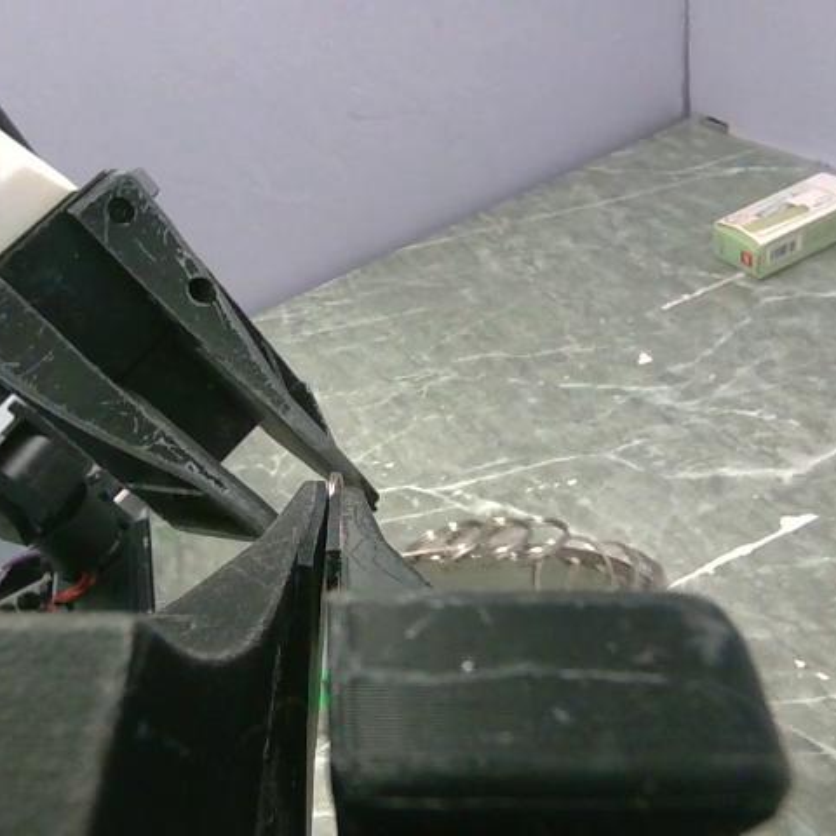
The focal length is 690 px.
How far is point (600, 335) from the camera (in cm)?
58.5
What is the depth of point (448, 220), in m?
0.820
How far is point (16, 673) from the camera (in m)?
0.032
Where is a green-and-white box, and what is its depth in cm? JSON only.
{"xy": [774, 234], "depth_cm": 55.2}
